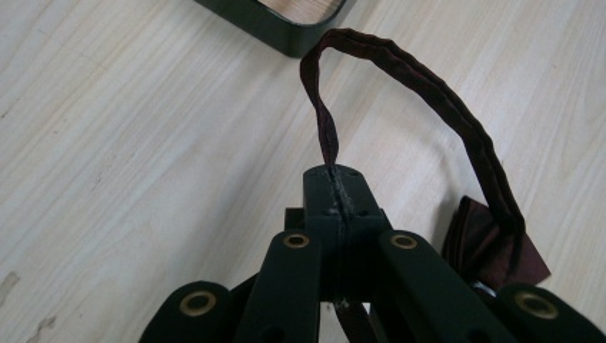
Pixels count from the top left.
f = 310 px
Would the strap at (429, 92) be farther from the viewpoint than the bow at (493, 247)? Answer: yes
